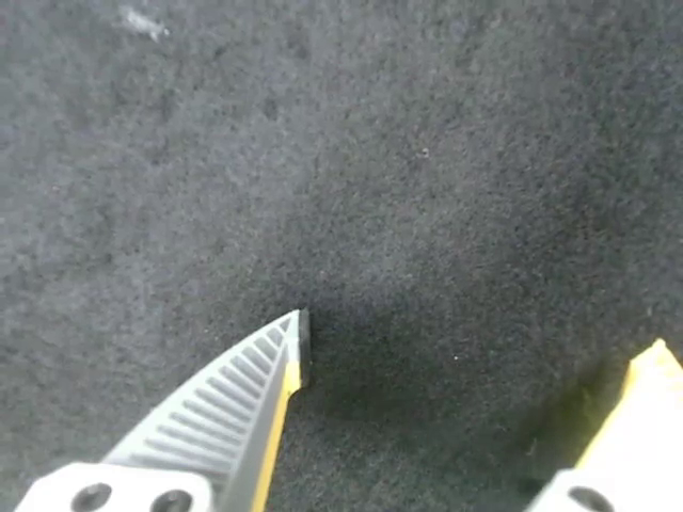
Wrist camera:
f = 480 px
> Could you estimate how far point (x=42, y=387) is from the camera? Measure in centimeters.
11.6 centimeters
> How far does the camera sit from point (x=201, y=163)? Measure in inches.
4.2 inches
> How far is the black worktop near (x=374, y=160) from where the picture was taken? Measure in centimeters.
10.9 centimeters
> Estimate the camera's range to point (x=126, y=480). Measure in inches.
2.8 inches
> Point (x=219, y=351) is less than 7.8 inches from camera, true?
yes
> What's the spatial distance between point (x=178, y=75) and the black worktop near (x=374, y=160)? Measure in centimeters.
4.6 centimeters
